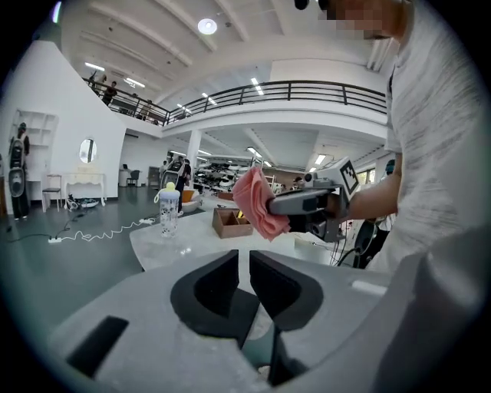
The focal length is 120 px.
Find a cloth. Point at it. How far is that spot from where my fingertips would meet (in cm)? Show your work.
Where the fingertips would meet: pixel (253, 246), depth ≈ 11.0 cm
Cloth: pixel (257, 205), depth ≈ 16.9 cm
Forward = object depth - fingertip depth = 16.9 - 11.0 = 5.9 cm
Right of the fingertips ≈ 0.9 cm
Down from the fingertips ≈ -3.6 cm
Straight-line distance = sqrt(forward^2 + right^2 + down^2) = sqrt(5.9^2 + 0.9^2 + (-3.6)^2) = 7.0 cm
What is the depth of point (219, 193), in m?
3.567
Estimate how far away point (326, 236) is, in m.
0.184
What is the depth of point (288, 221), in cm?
16.9
